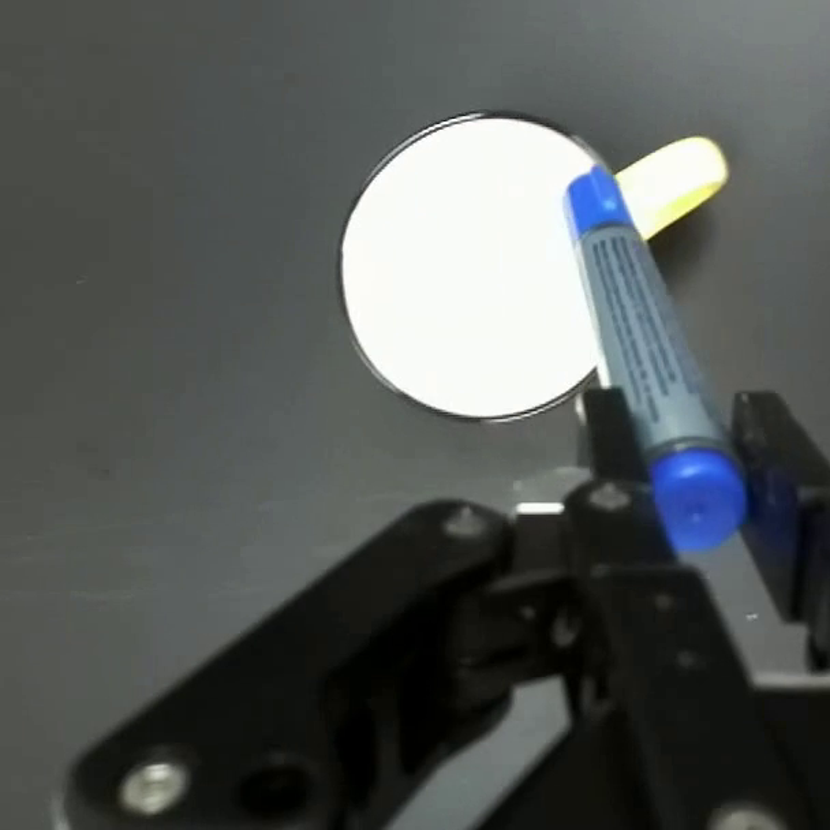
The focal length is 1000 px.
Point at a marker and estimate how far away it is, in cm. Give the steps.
Pixel: (646, 325)
Edges: (601, 378), (685, 343)
Size in pixels = √((685 − 601)² + (378 − 343)²) = 91 px
Real size ≈ 1.7 cm
Depth = focal length × real size ÷ size in pixels = 1000 × 1.7 ÷ 91 = 18.7 cm
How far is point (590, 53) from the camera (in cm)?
38.3
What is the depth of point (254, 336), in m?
0.412
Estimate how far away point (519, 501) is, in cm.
38.9
